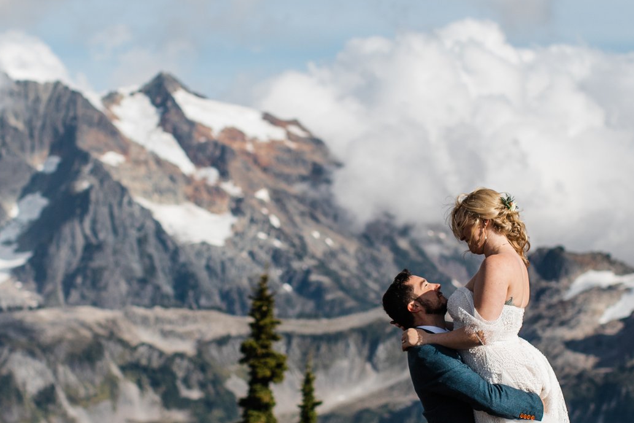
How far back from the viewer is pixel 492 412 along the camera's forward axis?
766cm

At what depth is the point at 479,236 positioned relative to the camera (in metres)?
7.95

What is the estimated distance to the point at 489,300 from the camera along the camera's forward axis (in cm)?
765

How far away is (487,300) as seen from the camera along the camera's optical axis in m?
7.65

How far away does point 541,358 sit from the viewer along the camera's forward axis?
24.9 ft

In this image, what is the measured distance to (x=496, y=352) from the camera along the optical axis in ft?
25.2

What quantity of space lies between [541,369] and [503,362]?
14.9 inches

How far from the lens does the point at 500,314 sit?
7715mm

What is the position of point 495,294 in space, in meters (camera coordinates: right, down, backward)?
(1.38, 0.66, -7.61)

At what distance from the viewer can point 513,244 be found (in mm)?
7966

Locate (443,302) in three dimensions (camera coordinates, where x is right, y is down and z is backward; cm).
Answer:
(102, 74, -793)

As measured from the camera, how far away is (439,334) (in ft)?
25.1

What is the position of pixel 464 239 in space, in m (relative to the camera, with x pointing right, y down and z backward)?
(1.19, 0.23, -7.94)
